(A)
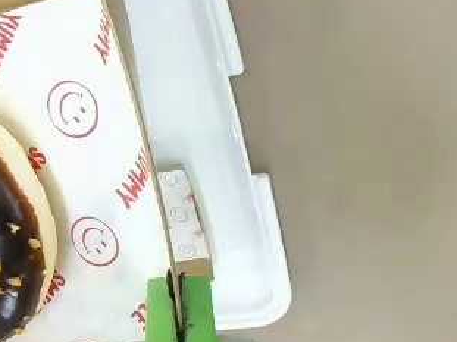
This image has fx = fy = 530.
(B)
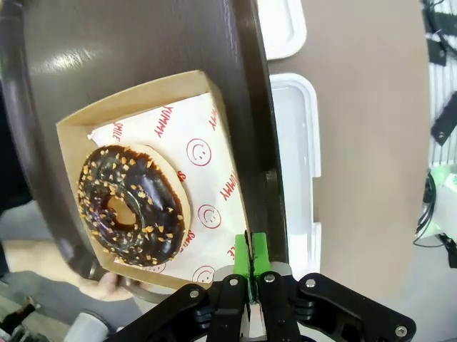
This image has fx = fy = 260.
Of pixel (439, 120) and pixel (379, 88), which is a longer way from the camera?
pixel (439, 120)

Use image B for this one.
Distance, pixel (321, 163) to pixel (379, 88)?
approximately 18.3 cm

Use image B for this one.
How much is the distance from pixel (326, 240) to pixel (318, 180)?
approximately 14.4 cm

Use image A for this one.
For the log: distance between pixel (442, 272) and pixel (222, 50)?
approximately 34.4 cm

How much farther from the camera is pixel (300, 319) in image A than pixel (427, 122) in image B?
18.9 cm

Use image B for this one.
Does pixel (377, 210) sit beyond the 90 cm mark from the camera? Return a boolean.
false

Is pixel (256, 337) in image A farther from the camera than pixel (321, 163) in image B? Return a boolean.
true

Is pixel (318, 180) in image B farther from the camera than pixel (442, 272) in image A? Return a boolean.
false

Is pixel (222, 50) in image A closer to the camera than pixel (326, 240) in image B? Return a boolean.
true

